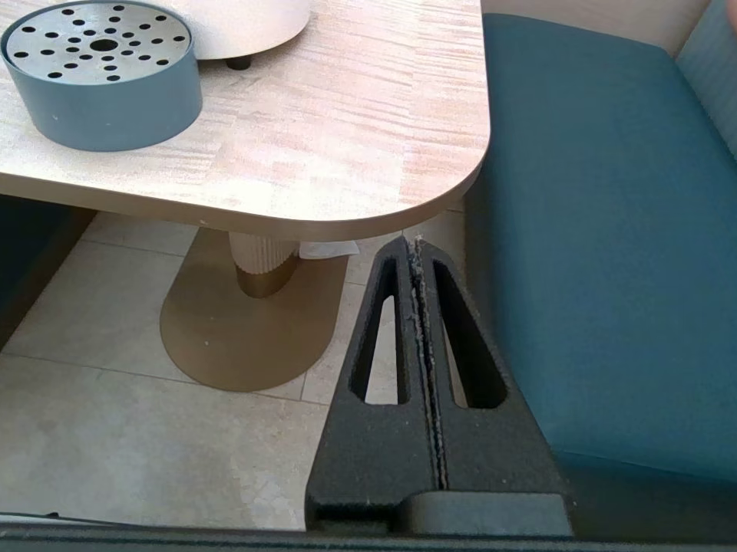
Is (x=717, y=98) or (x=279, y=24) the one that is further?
(x=717, y=98)

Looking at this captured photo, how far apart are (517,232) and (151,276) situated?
0.839 metres

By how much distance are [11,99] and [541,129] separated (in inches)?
33.84

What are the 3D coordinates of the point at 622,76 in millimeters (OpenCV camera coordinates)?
(581, -458, 1132)

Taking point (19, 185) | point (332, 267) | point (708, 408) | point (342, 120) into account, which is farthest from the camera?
point (332, 267)

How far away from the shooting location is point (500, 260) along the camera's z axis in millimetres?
765

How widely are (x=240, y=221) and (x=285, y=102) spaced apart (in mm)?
137

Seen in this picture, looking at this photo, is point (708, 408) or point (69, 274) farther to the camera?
point (69, 274)

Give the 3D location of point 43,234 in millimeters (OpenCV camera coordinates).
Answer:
(-695, -89, 1039)

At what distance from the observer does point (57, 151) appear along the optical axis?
0.334 m

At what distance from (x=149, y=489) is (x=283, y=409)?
0.276 m

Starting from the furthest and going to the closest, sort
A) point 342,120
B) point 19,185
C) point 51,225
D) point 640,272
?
point 51,225, point 640,272, point 342,120, point 19,185

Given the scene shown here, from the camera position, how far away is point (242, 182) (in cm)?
33.3

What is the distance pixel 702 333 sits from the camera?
2.240ft

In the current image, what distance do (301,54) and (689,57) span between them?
3.956ft

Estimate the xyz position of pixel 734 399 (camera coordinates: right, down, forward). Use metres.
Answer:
(0.465, 0.158, 0.626)

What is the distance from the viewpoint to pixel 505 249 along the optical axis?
76.9 cm

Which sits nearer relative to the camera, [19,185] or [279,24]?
[19,185]

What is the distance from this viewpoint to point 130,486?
34.28 inches

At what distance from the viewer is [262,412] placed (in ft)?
3.235

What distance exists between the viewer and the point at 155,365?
1.019m

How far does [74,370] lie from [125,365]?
99mm

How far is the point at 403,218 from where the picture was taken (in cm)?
33.9
